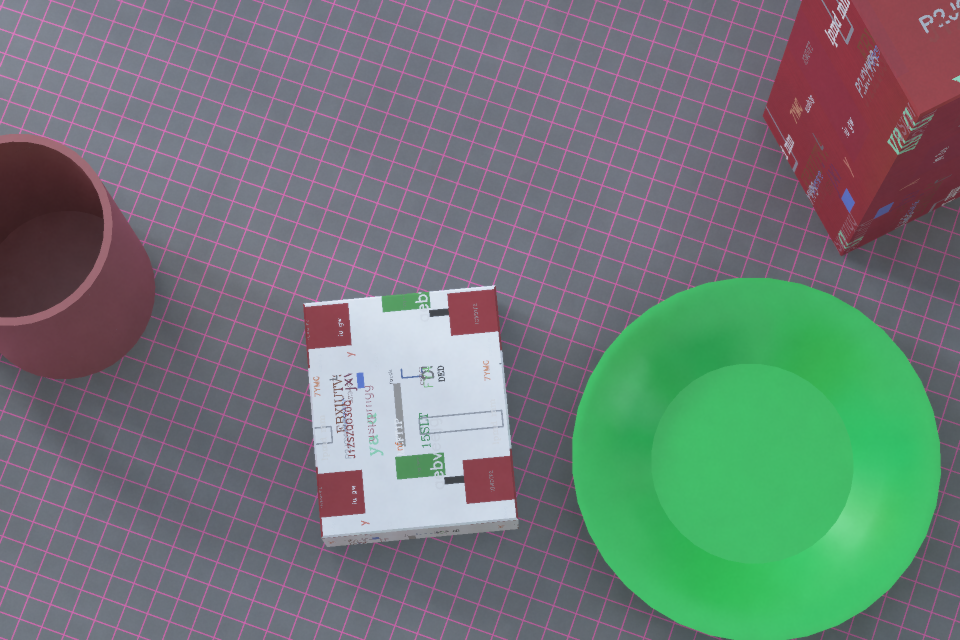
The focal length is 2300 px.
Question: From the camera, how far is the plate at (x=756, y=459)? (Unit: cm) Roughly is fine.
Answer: around 90 centimeters

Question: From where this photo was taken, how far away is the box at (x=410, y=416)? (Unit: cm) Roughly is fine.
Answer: around 89 centimeters

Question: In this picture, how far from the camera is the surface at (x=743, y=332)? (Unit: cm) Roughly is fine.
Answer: around 91 centimeters

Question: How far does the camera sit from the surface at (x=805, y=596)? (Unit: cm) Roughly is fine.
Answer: around 88 centimeters

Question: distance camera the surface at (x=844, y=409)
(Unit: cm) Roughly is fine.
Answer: around 91 centimeters

